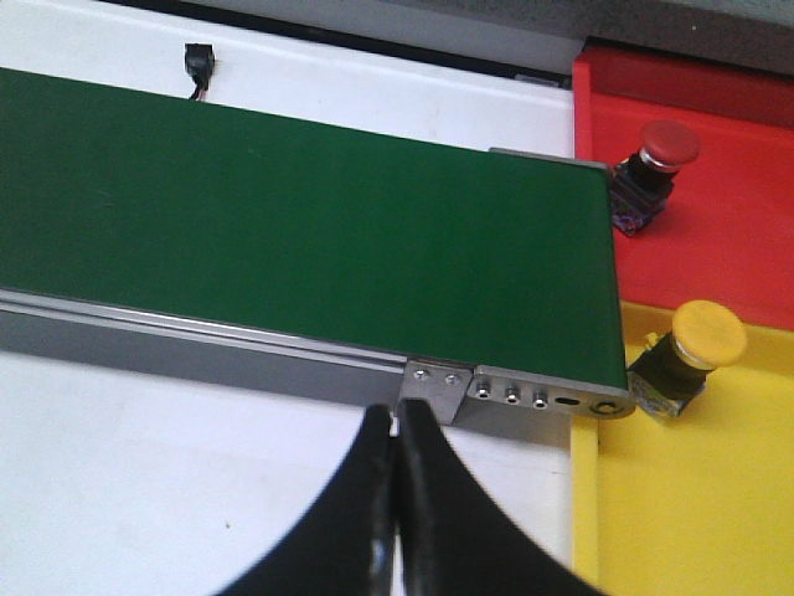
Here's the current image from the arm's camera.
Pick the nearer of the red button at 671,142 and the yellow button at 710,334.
The yellow button.
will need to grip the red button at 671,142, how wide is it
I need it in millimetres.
35 mm.
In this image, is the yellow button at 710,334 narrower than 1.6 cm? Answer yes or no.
No.
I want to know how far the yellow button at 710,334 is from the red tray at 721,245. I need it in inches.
6.5 in.
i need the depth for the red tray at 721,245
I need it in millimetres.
446 mm.
